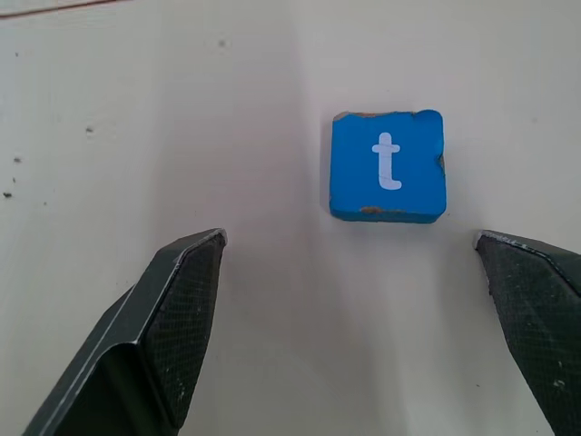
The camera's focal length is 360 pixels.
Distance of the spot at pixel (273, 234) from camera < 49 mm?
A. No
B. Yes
A. No
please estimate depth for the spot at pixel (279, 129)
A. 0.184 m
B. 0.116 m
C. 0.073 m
B. 0.116 m
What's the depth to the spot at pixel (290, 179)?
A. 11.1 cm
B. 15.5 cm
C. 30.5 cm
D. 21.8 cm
A. 11.1 cm
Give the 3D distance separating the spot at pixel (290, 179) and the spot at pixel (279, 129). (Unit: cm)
1.8 cm.
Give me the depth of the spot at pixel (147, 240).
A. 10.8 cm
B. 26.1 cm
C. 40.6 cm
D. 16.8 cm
A. 10.8 cm
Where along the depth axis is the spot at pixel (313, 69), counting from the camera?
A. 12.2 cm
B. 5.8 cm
A. 12.2 cm
